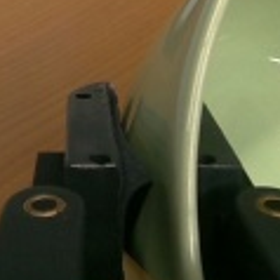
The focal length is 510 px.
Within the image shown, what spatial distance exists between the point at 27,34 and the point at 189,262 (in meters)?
0.160

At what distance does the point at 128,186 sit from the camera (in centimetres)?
8.6

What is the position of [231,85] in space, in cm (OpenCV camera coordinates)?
(3.0, -1.8, 17.2)

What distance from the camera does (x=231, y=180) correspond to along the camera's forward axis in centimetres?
8.3

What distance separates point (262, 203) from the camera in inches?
2.98

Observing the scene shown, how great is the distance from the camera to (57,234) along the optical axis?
0.068 m

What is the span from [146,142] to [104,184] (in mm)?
13

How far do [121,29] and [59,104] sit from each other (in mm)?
47

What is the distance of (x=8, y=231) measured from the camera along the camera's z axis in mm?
67

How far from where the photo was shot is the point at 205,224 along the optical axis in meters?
0.081

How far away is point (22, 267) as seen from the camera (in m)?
0.061

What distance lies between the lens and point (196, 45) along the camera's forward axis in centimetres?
8.0

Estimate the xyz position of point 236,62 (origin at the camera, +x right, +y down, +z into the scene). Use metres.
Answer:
(0.031, -0.026, 0.171)

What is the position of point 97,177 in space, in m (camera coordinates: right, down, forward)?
(-0.007, 0.006, 0.081)

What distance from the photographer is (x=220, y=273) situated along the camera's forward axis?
8.0cm

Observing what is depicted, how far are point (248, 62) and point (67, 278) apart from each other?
0.423ft
